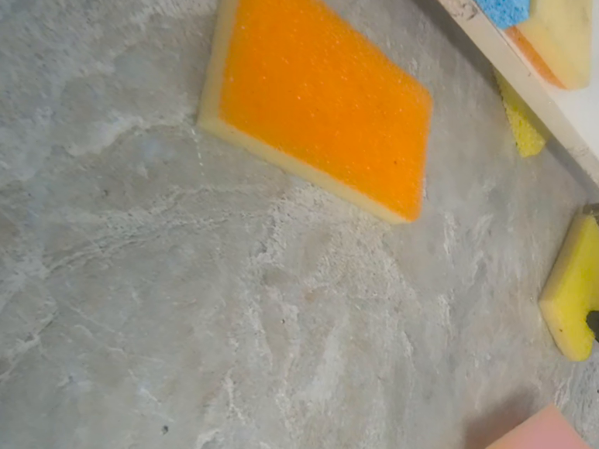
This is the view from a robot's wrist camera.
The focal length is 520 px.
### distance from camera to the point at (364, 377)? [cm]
26.6 cm

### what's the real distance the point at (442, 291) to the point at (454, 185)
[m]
0.068 m

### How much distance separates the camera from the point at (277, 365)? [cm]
23.6 cm

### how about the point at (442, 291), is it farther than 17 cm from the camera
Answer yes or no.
Yes

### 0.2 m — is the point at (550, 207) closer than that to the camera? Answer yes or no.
No

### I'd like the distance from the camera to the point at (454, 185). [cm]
33.4 cm

